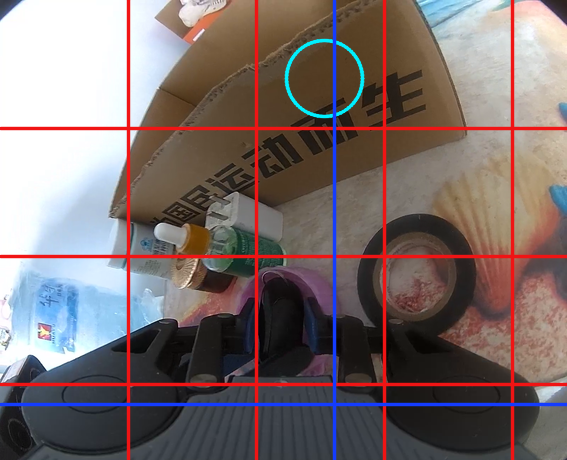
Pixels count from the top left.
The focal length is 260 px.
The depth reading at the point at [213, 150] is 14.5 cm.
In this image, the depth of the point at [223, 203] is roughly 18.9 cm.
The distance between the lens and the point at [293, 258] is 19.4 cm.
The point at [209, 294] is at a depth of 26.0 cm.
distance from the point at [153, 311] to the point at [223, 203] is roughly 50.0 cm
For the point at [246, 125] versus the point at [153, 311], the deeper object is the point at [153, 311].
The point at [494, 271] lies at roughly 9.9 cm from the camera.
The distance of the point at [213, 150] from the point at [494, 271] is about 16.5 cm.
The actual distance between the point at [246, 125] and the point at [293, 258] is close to 10.3 cm.
